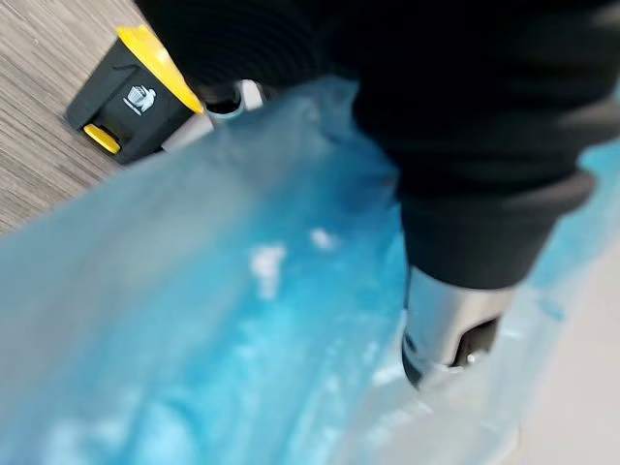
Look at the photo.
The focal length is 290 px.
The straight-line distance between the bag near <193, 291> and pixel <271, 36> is 0.111 meters.
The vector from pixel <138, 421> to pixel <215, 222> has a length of 0.102 meters.
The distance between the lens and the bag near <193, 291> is 0.140 meters.
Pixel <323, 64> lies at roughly 0.073 meters from the camera.
